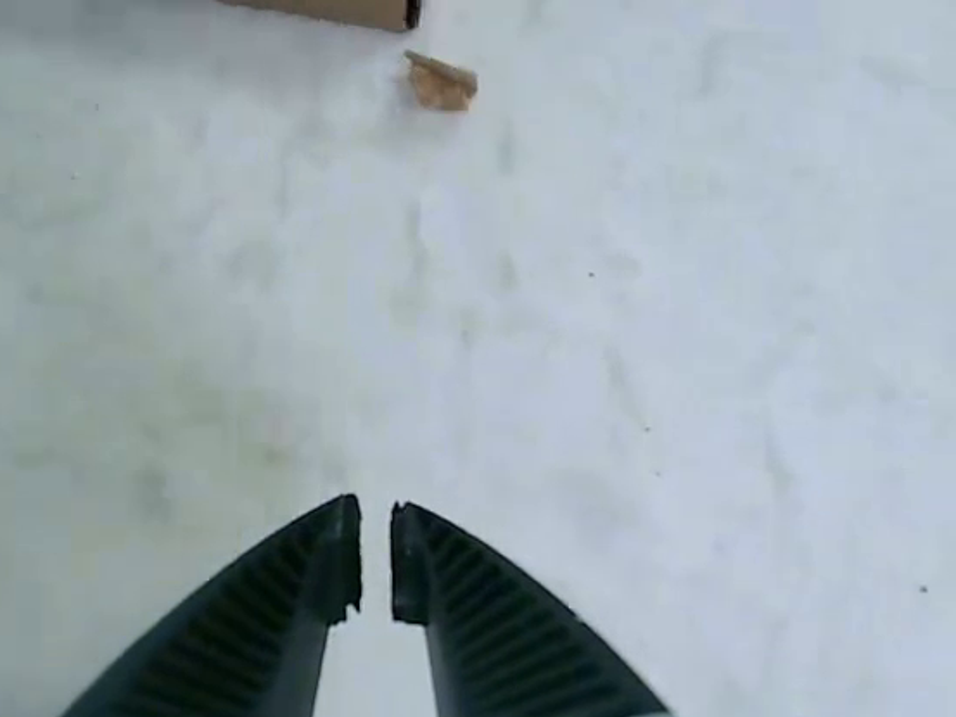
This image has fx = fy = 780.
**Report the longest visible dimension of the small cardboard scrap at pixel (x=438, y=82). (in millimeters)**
It comes to about 18 millimeters.

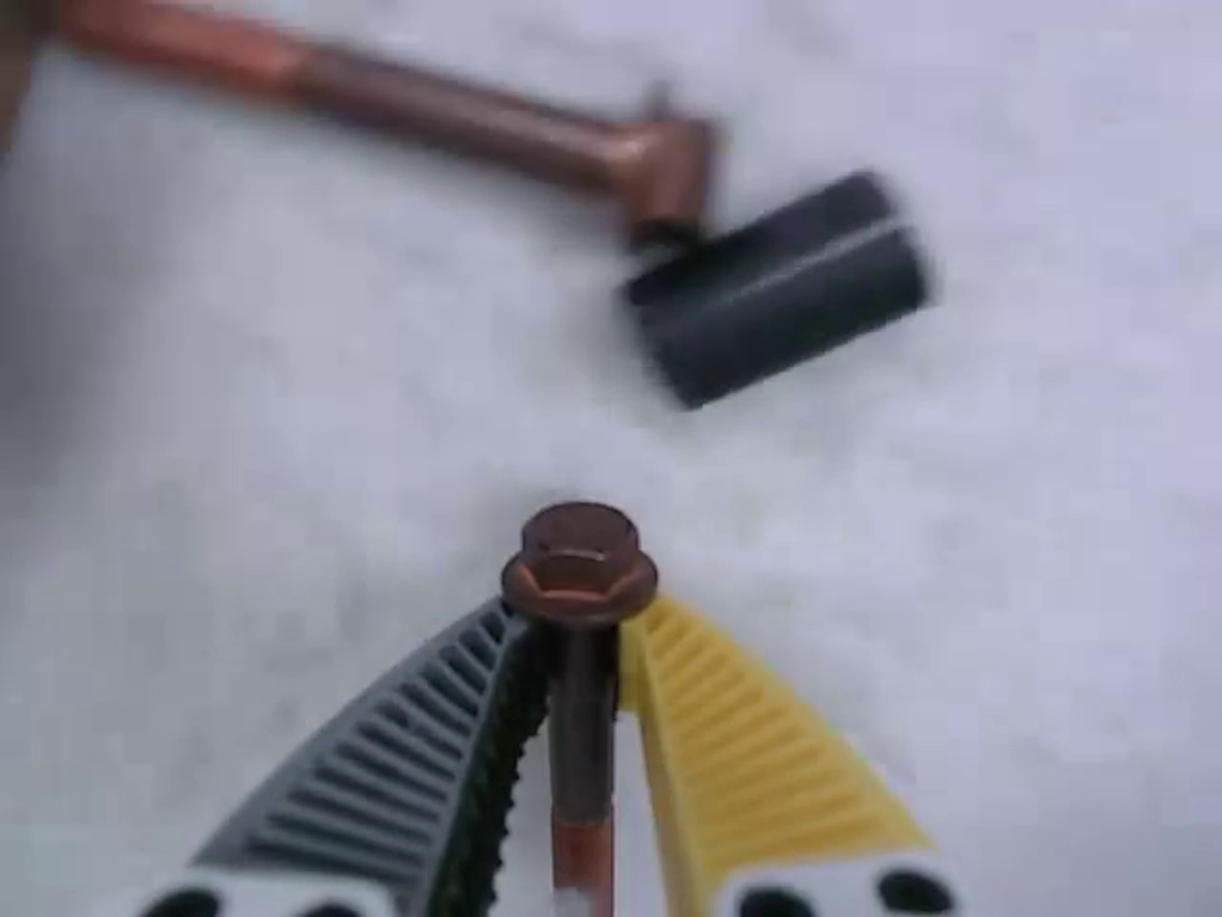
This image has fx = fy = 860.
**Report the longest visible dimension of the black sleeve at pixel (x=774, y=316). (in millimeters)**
It comes to about 38 millimeters.

